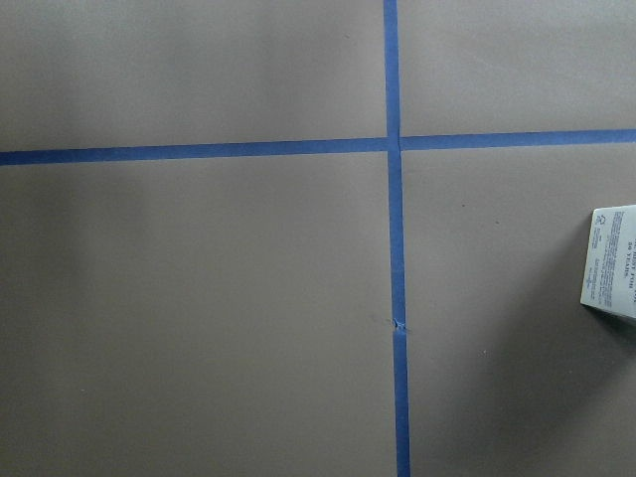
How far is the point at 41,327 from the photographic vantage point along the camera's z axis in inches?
13.35

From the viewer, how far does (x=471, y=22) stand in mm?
330

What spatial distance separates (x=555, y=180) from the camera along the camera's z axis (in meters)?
0.332

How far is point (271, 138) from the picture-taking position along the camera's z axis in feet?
1.095

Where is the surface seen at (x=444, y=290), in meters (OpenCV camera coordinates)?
(0.092, 0.036, 0.336)

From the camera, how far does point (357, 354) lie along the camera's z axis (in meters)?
0.338

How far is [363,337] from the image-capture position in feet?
1.107

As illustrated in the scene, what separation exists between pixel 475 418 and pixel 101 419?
0.902 feet

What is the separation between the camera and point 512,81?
13.02 inches

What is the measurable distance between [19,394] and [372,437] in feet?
0.863

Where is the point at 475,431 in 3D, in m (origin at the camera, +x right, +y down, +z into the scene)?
(0.115, 0.140, 0.339)

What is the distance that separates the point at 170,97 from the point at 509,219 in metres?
0.260

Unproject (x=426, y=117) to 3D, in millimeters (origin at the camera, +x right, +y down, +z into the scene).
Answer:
(78, -89, 332)

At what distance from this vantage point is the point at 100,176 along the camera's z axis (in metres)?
0.335

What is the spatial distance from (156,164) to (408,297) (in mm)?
207

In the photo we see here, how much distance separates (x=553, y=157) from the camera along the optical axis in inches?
13.07

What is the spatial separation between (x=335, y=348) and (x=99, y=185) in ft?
0.684

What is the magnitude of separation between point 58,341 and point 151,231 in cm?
10.7
